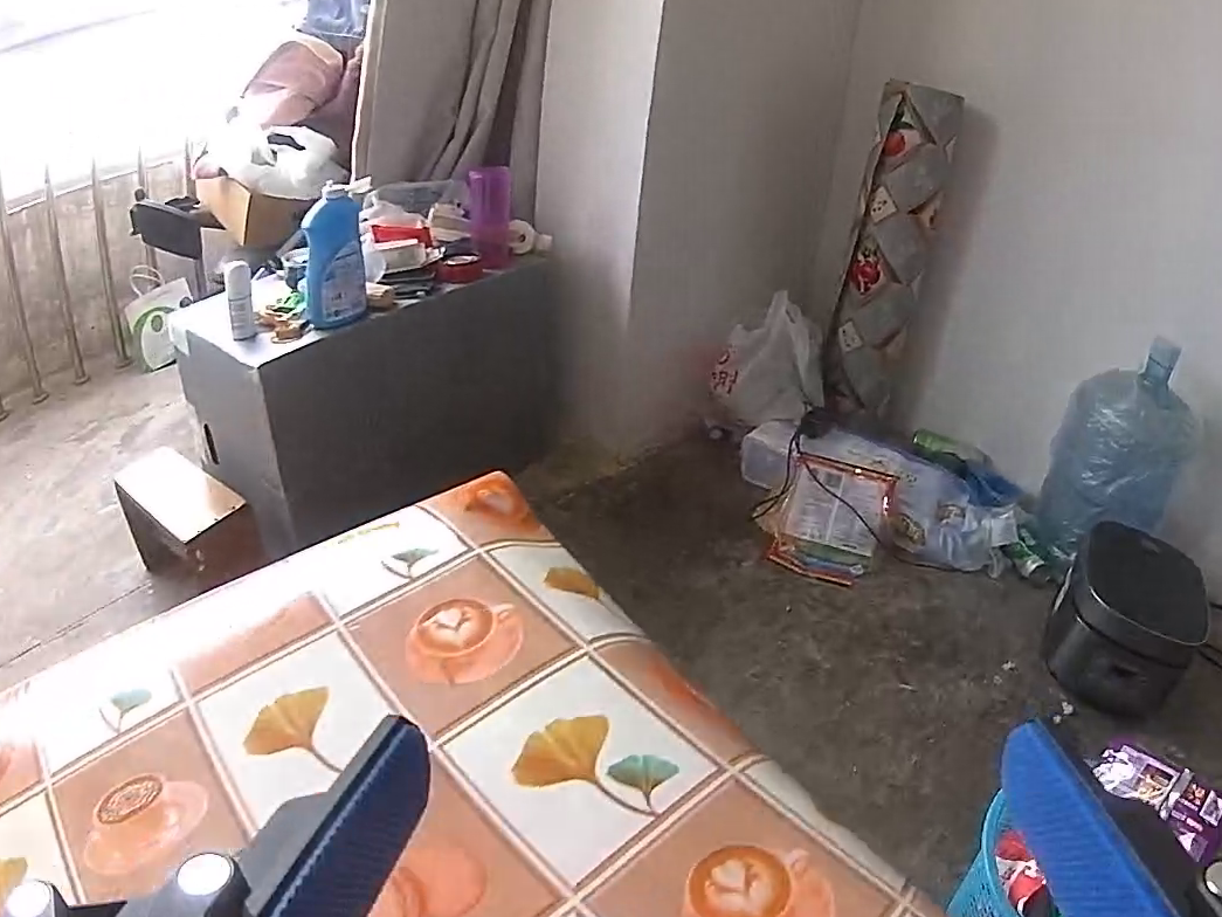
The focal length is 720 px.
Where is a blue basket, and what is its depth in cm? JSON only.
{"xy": [977, 908], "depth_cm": 61.2}
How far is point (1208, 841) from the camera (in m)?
0.523
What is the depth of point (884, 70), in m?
1.252
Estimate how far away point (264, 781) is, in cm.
26.4
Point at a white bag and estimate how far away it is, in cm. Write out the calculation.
Location: (763, 379)
Opposite edges: (736, 328), (804, 411)
Span in pixels = √((804 - 736)² + (411 - 328)²) = 107 px
Actual span ≈ 21.0 cm
Distance from the camera = focal length × actual span / span in pixels = 720 × 21.0 / 107 = 141.3 cm
